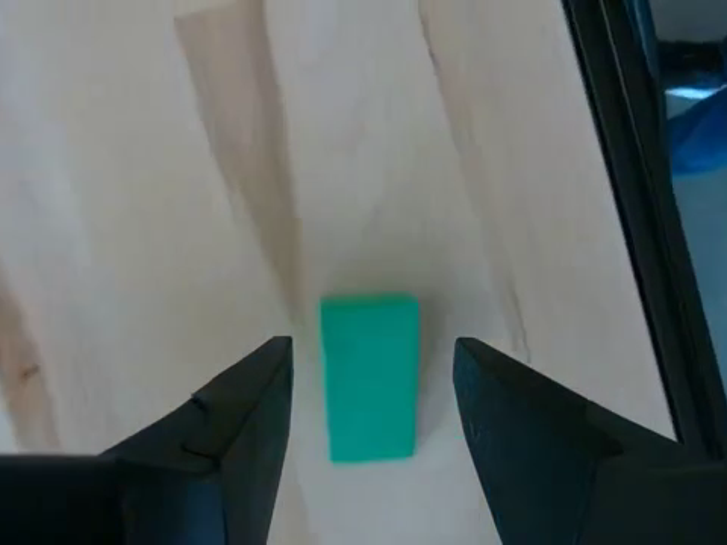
From this vantage point, how far off is the black frame rail at pixel x=629, y=197? (in cm) Digits only.
18.5
Quick one: depth of the green block at pixel x=370, y=409? (in cm) Digits only.
15.9
Work out how far the spot at pixel x=97, y=135 is from the camera's viewpoint. (in cm) Digits only.
16.7
How far is the spot at pixel x=556, y=84 from where the picture was taken? (in cm) Digits only.
18.4
How far away does the spot at pixel x=695, y=432 sit from the point where this was shot? (in cm) Digits only.
19.1
the depth at the spot at pixel x=9, y=367? (in cm) Digits only.
16.6
What depth would a depth sensor at the camera report for the spot at pixel x=559, y=85? (in cm) Digits only.
18.5
